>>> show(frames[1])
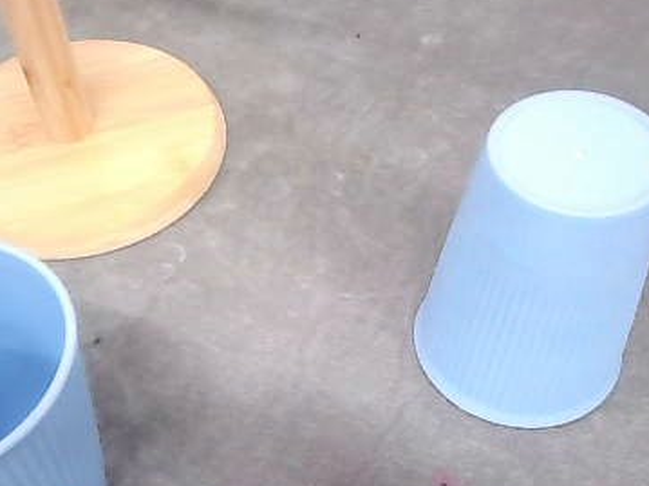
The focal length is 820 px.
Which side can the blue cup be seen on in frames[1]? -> right
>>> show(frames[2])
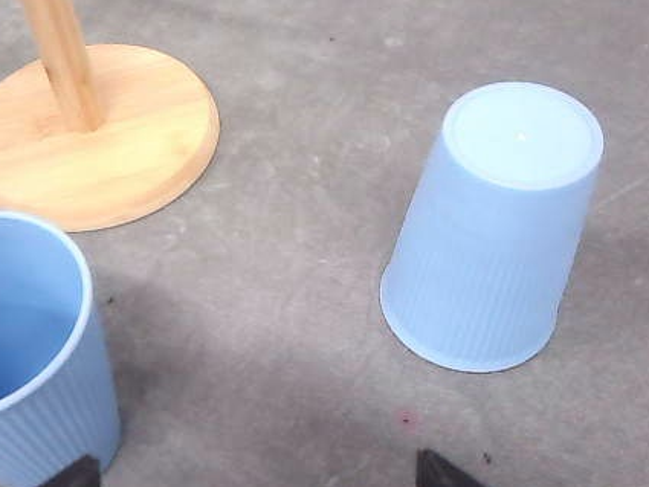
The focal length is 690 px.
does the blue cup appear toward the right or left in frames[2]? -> right
